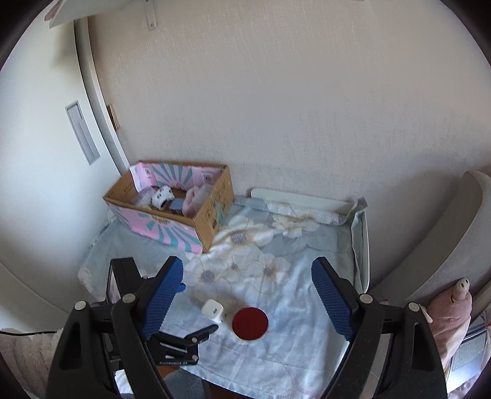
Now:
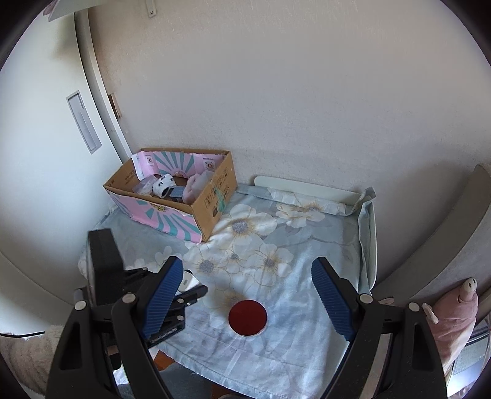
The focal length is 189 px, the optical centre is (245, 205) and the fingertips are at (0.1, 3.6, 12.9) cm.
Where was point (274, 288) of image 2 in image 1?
[273, 295]
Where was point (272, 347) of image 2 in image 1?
[273, 350]
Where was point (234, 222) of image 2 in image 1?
[233, 233]
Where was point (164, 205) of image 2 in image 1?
[165, 218]
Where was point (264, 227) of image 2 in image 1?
[262, 238]
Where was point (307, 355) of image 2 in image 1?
[307, 357]
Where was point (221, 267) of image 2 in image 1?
[222, 276]
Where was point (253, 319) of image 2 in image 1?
[255, 324]
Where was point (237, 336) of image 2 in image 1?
[240, 341]
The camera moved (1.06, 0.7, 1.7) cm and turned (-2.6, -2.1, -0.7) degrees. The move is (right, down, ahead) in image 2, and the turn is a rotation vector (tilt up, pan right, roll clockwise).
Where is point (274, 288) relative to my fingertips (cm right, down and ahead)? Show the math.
Match in image 1: (273, 295)
Lens distortion: small
Without the rotation = (273, 295) rotated by (2.6, 2.1, 0.7) degrees = (278, 286)
Disparity in x = 278 − 274 = 4 px, too small to triangulate
Depth by eye ≈ 28.8 cm
Right of the camera ≈ 4.9 cm
Down from the camera ≈ 13.9 cm
Offset = (right, down, depth) − fingertips = (4.9, 13.9, 28.8) − (0.1, 3.6, 12.9) = (4.8, 10.3, 15.9) cm
If I closed now, would that point be between the fingertips? no
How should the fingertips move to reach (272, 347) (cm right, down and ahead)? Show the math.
Match in image 1: (273, 350)
Lens distortion: too large to triangulate
Depth by eye ≈ 22.6 cm
Right of the camera ≈ 4.2 cm
Down from the camera ≈ 21.7 cm
Offset = (right, down, depth) − fingertips = (4.2, 21.7, 22.6) − (0.1, 3.6, 12.9) = (4.1, 18.1, 9.7) cm
If I closed now, would that point be between the fingertips? no
